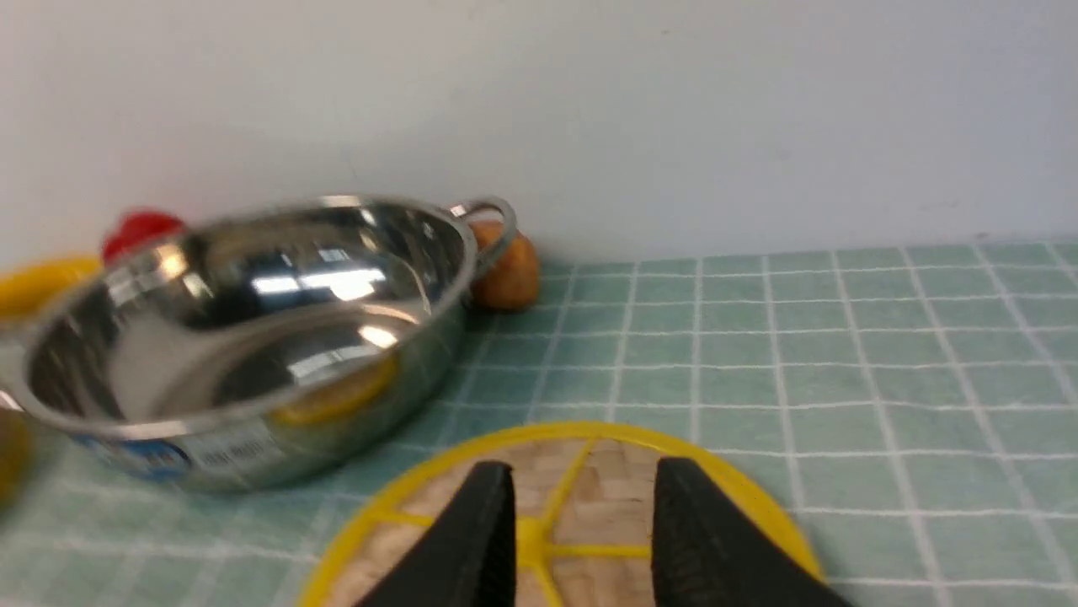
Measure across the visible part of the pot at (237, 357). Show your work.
Physical span ≈ 24.9 cm
Opposite edges: (17, 406), (465, 302)
Span in pixels = √((465 - 17)² + (406 - 302)²) = 460 px
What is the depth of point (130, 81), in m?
0.593
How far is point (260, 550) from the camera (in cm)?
40.1
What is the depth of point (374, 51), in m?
0.556
